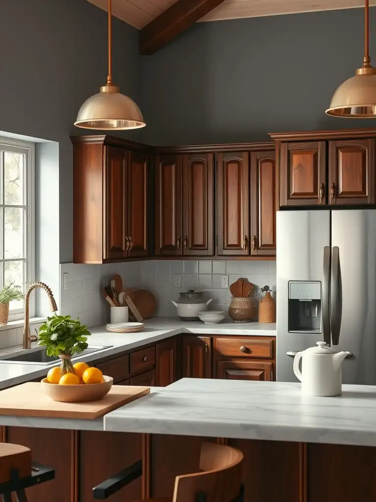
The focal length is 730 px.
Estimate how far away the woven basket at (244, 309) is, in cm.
557.4
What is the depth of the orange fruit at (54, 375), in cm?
270.5
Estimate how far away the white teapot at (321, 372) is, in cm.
274.0
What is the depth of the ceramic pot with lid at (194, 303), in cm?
564.8
